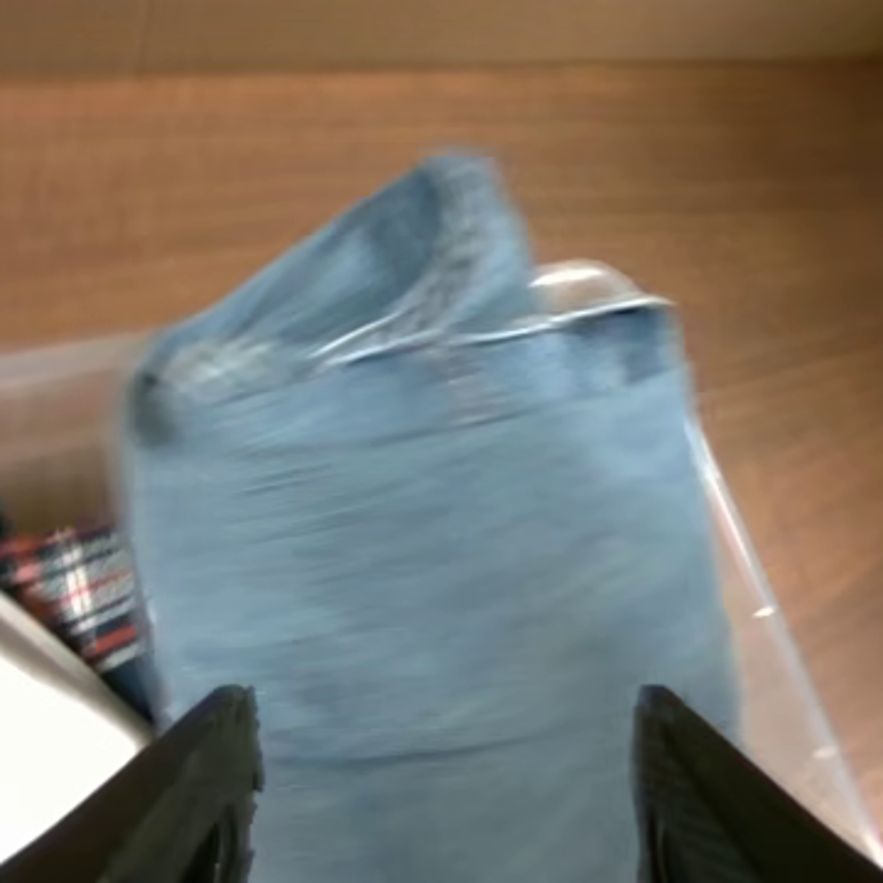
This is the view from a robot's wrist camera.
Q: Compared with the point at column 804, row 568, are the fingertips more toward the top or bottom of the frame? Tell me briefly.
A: The fingertips are closer to the bottom edge than the point at column 804, row 568.
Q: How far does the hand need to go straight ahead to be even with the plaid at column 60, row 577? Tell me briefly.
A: 11.6 cm more.
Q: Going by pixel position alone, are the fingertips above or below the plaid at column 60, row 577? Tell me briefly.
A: In the frame, the fingertips are below the plaid at column 60, row 577.
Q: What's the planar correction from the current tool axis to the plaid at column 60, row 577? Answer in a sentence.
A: Move 11.2 cm left and 6.2 cm down.
